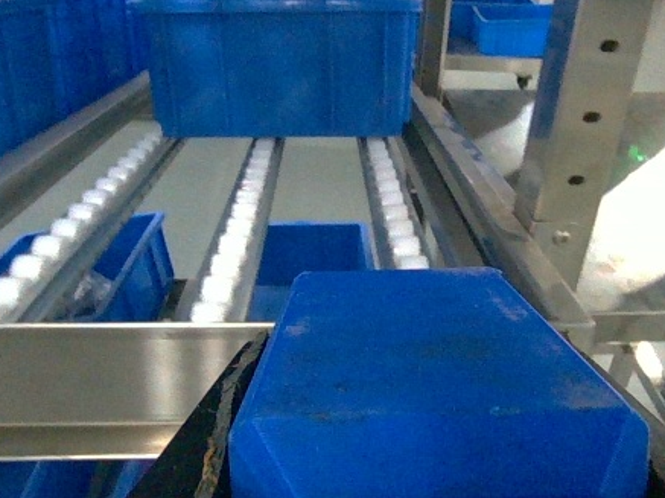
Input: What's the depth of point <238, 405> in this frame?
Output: Maybe 83 millimeters.
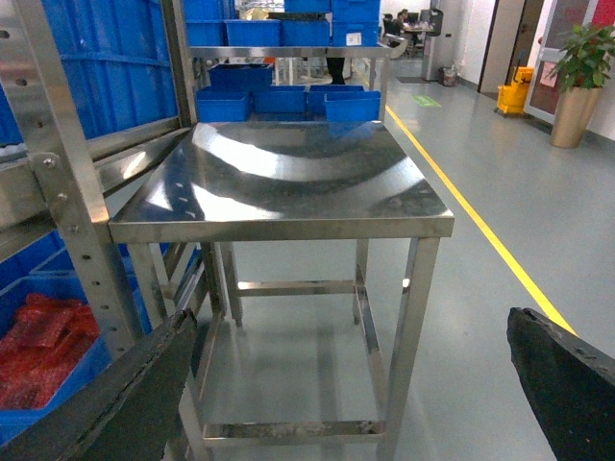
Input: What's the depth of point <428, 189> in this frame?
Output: Maybe 703 millimeters.
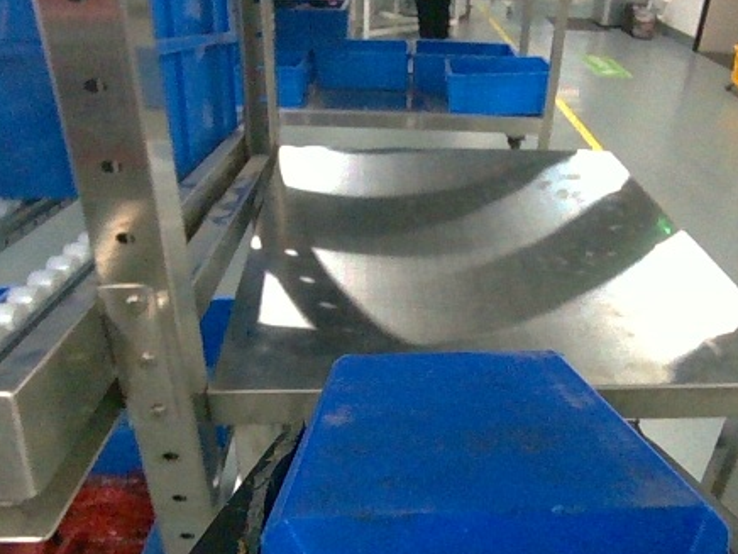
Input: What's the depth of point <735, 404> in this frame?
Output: Maybe 589 millimeters.
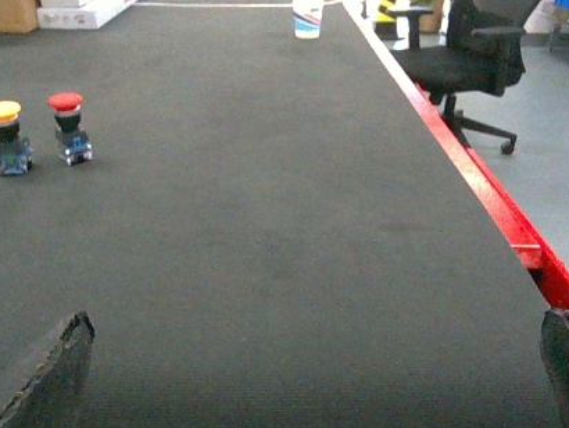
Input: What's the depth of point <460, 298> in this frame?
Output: Maybe 468 millimeters.
